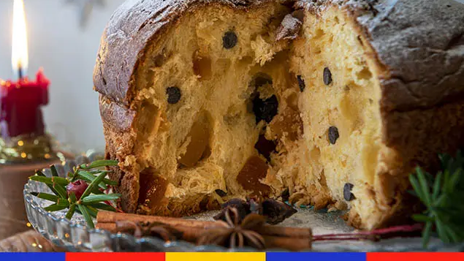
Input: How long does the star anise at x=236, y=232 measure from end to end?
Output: 4 cm
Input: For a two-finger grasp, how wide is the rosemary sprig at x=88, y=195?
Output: 4 cm
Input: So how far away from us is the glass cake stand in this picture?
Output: 46 cm
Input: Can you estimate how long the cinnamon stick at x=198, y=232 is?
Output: 12 cm
